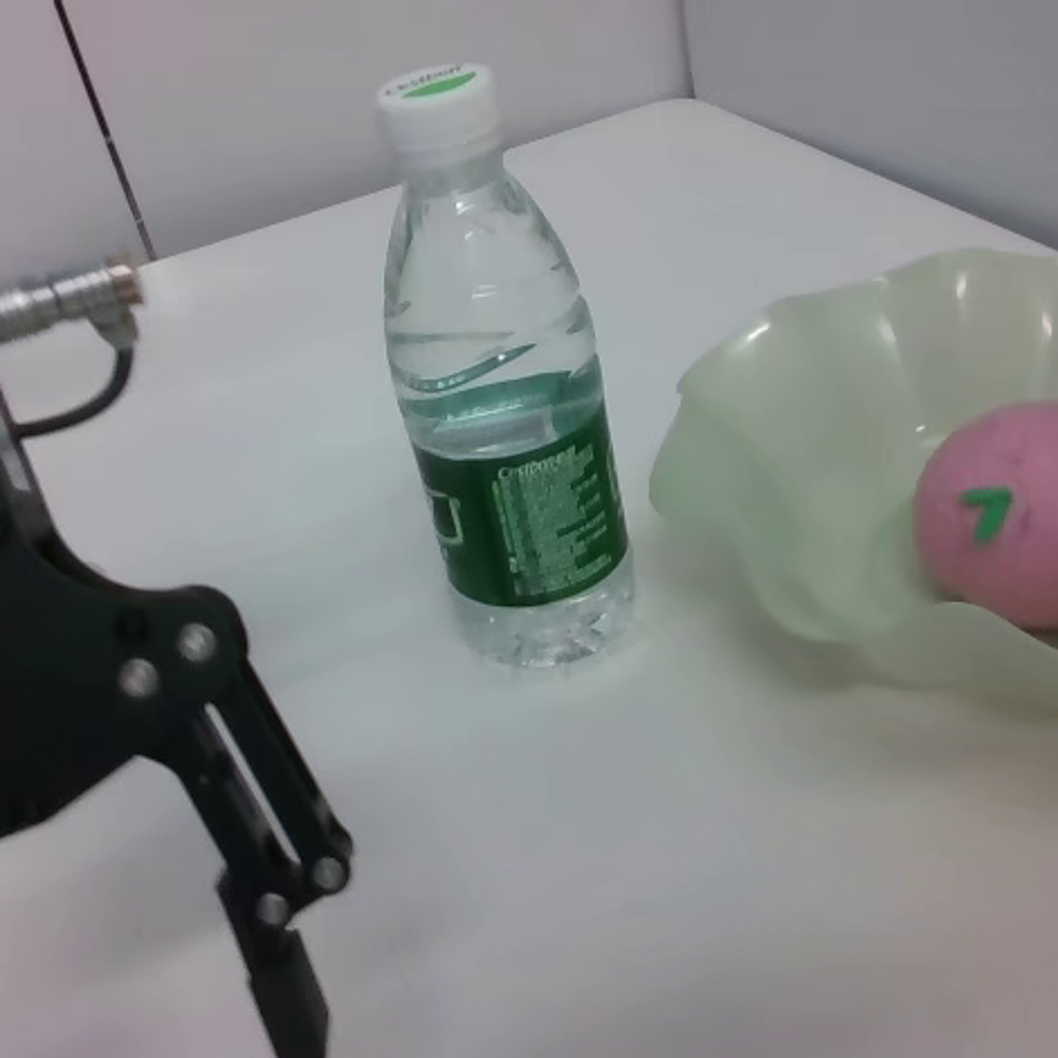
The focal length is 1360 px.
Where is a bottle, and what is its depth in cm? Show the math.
Location: (506, 448)
Opposite edges: (422, 69), (569, 660)
Apparent size = √((569 − 422)² + (660 − 69)²) = 609 px
Real size ≈ 17.8 cm
Distance from the camera = focal length × real size ÷ apparent size = 1360 × 17.8 ÷ 609 = 39.8 cm
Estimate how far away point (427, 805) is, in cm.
38.8
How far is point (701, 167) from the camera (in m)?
0.76
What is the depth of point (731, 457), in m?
0.43
